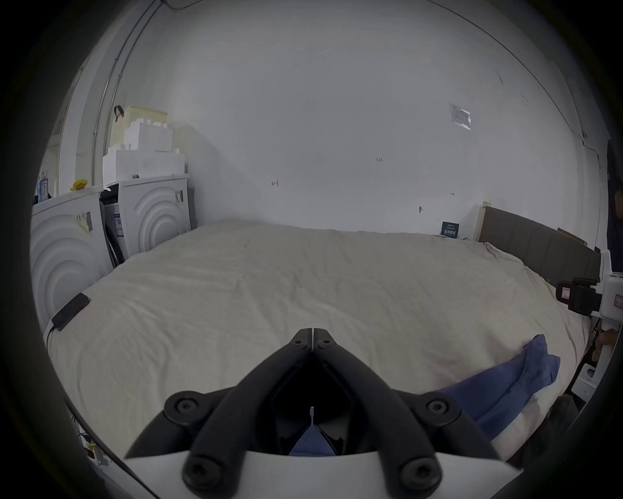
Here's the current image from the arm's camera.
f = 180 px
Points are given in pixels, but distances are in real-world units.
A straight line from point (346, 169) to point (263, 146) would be 541mm long.
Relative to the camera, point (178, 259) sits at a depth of 550mm.
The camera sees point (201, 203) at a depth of 1161mm.
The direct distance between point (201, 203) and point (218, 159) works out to 338mm.
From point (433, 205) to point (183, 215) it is 1700mm.
